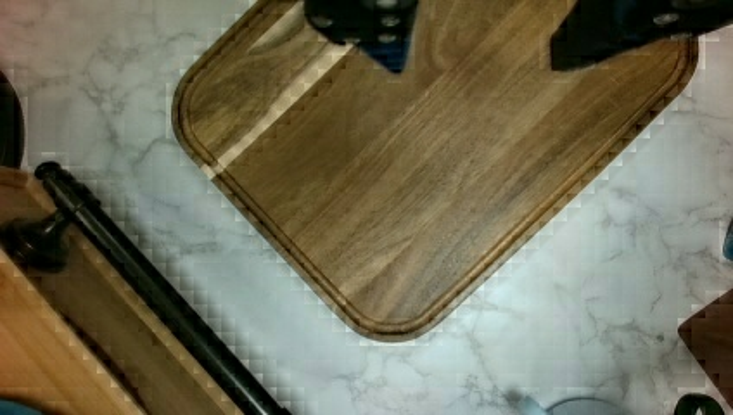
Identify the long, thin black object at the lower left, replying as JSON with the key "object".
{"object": "bar handle"}

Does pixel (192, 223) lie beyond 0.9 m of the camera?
No.

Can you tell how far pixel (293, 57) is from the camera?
Approximately 0.470 m.

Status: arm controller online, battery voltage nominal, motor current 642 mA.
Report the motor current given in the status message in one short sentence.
The motor current is 642 mA.

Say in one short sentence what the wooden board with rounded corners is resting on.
The wooden board is resting on a white marble-patterned surface.

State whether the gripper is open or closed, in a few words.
It is open.

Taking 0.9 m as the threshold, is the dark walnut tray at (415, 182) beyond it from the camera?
No.

